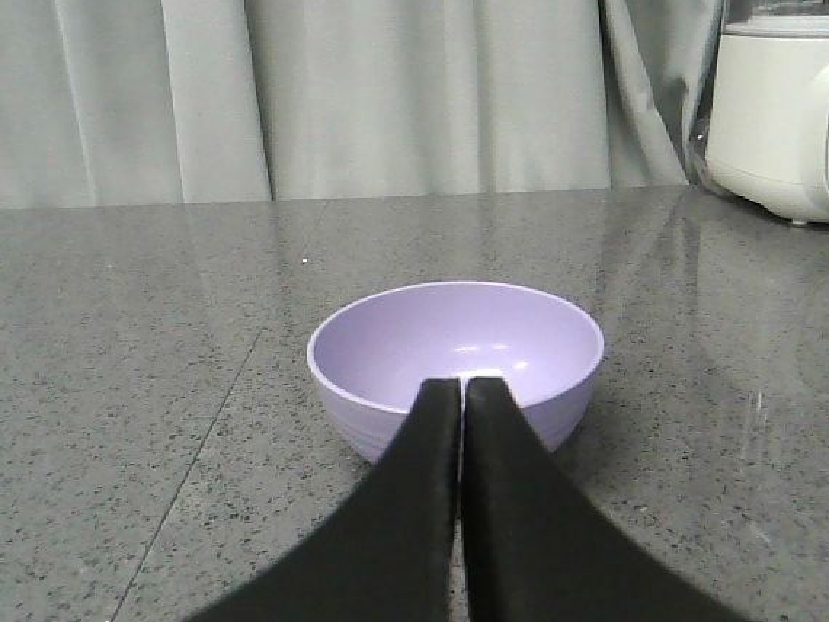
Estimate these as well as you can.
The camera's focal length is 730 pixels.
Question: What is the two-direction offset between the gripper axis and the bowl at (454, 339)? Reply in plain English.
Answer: Aligning the claw with the bowl at (454, 339) in the tool frame takes 0.3 cm to the left and 11.3 cm down.

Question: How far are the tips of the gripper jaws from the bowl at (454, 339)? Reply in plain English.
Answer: Measured from the fingertips, the bowl at (454, 339) is 26.8 cm away.

